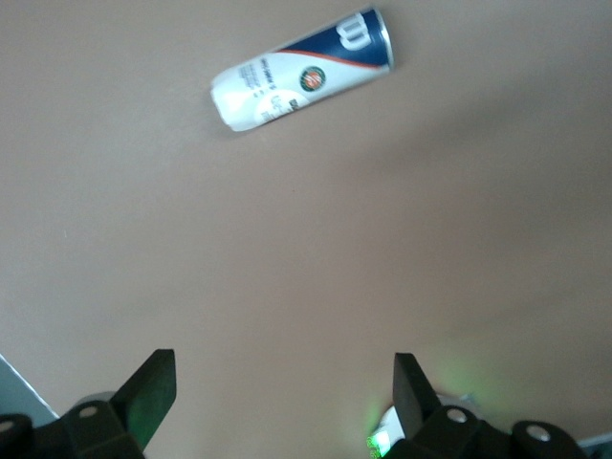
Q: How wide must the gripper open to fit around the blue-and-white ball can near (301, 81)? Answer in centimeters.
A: 7.0 centimeters
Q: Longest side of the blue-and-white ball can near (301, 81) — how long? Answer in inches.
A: 8.3 inches
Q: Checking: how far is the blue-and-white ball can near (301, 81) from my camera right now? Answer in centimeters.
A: 42.3 centimeters
